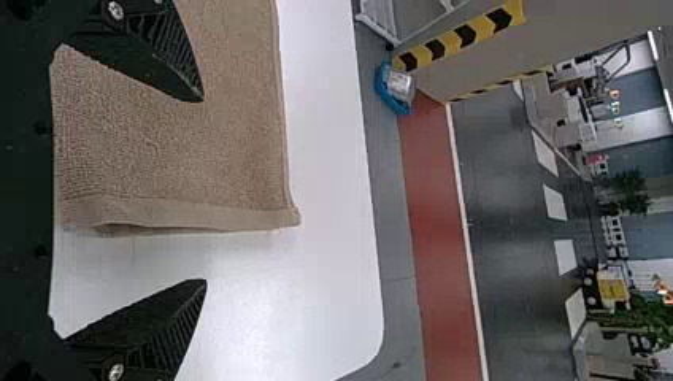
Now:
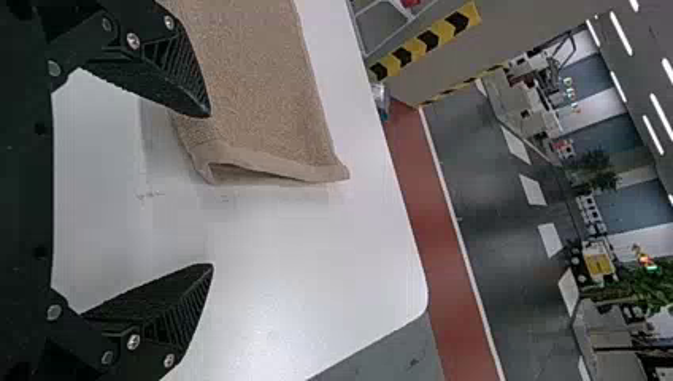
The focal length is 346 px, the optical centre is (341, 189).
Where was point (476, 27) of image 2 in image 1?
[519, 27]
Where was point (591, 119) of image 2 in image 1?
[633, 137]
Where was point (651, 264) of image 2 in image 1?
[669, 298]
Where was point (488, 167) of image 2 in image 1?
[510, 174]
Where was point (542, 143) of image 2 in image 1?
[574, 155]
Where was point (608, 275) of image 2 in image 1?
[621, 302]
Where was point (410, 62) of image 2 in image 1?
[442, 56]
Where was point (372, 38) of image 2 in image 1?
[406, 25]
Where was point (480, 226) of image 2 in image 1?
[491, 233]
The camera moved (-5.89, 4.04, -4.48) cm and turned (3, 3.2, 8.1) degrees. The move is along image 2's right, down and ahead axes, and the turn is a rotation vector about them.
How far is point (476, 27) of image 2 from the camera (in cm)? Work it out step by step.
Match in image 1: (519, 27)
Lens distortion: small
Without the rotation = (519, 27) rotated by (-3, -3.2, -8.1) degrees = (470, 31)
Disparity in x = 470 − 476 = -6 px, too small to triangulate
Estimated depth ≈ 204.5 cm
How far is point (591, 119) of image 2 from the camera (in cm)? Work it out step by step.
Match in image 1: (633, 137)
Lens distortion: small
Without the rotation = (633, 137) rotated by (-3, -3.2, -8.1) degrees = (591, 120)
Disparity in y = 120 − 119 = 1 px, too small to triangulate
Estimated depth ≈ 1190.9 cm
